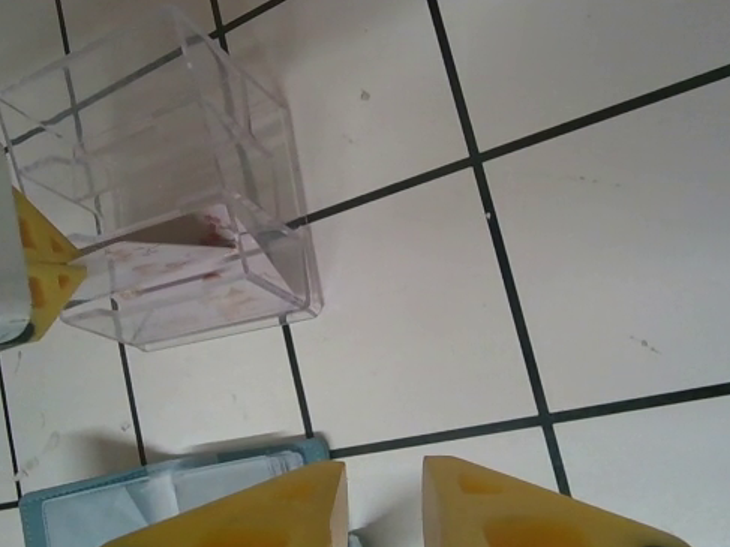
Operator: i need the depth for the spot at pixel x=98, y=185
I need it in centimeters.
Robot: 31.2
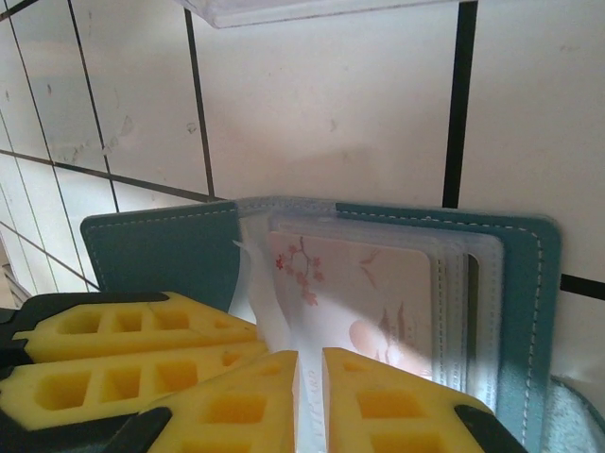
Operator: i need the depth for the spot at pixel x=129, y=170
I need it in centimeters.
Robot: 20.3
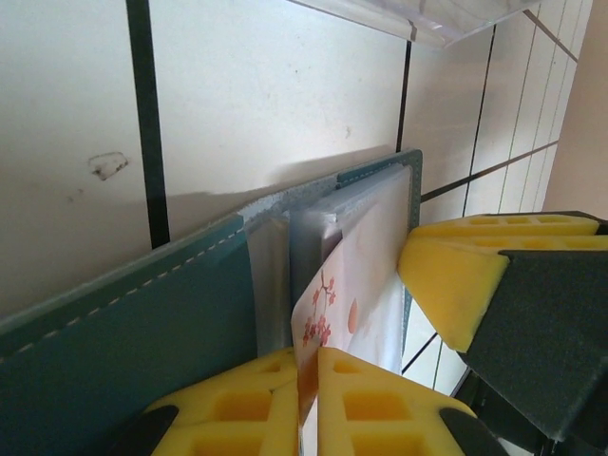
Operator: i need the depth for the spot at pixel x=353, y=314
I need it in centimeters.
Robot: 11.0
